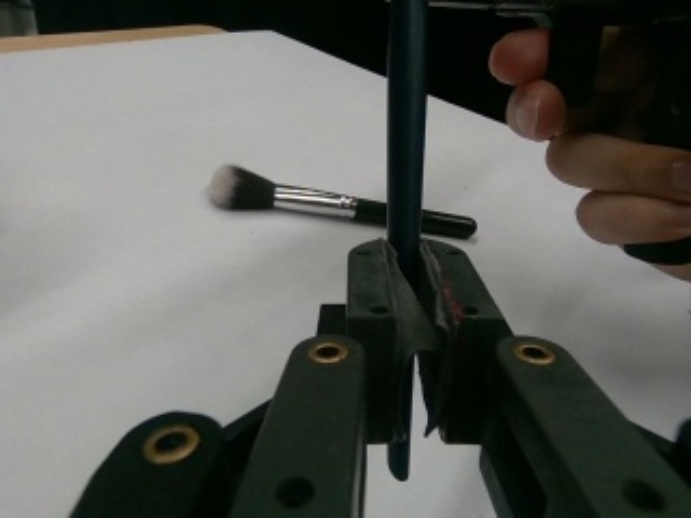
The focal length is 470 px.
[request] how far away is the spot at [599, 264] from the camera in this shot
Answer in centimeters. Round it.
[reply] Roughly 29 cm
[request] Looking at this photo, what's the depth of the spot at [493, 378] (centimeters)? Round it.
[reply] Roughly 7 cm
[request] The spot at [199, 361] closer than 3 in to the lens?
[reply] No
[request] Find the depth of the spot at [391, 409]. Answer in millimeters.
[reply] Roughly 76 mm
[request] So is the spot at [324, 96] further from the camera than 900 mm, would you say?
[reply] No
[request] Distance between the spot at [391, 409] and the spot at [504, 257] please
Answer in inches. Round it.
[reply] Roughly 9 in
